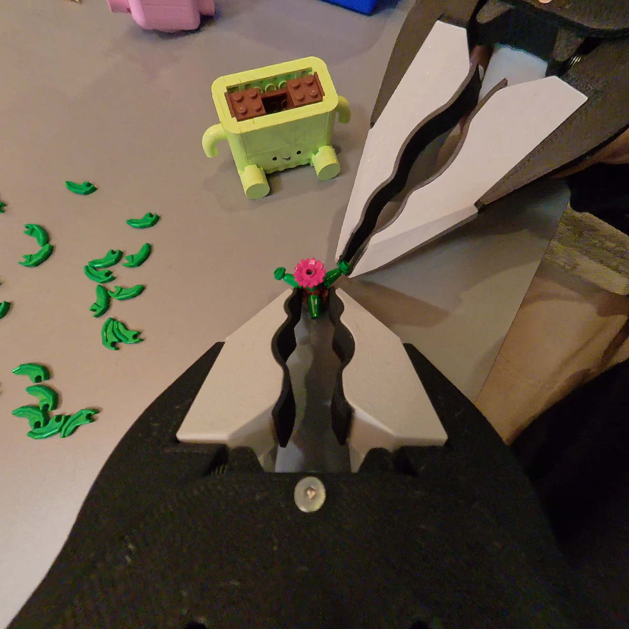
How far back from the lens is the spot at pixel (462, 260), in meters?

0.167 m

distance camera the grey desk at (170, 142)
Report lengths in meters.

0.185 m

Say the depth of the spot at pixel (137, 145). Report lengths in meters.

0.184 m

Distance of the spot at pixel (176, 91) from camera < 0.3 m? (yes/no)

yes

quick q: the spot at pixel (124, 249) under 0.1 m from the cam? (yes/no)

no

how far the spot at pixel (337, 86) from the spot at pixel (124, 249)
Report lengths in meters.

0.193 m

